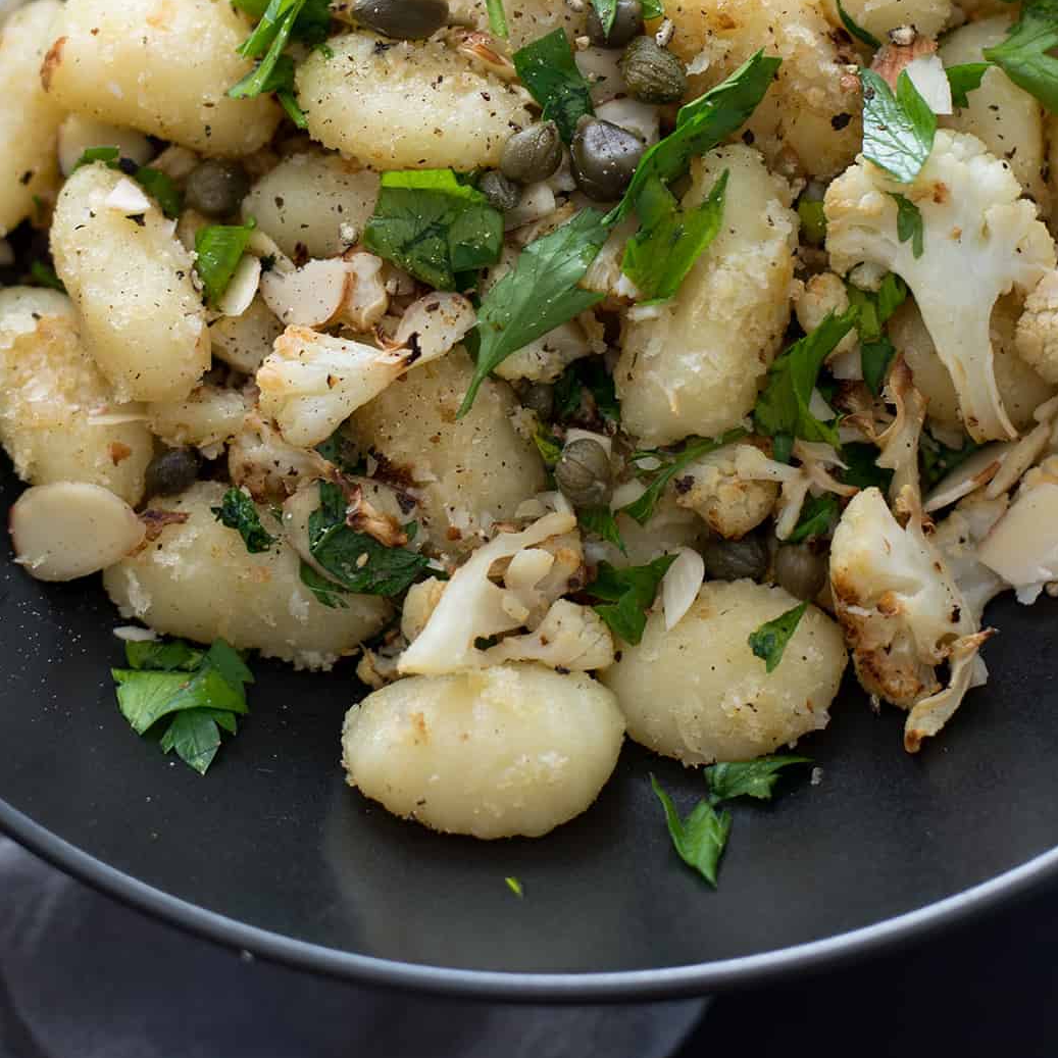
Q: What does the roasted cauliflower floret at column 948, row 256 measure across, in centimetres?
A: 3.0 centimetres
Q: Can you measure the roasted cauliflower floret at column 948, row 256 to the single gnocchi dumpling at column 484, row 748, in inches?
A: 3.0 inches
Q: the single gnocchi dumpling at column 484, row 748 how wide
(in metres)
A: 0.019 metres
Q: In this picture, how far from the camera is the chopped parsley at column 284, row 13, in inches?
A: 14.0 inches
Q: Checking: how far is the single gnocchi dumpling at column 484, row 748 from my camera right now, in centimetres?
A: 33.7 centimetres
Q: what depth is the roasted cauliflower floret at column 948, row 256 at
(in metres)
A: 0.342 metres
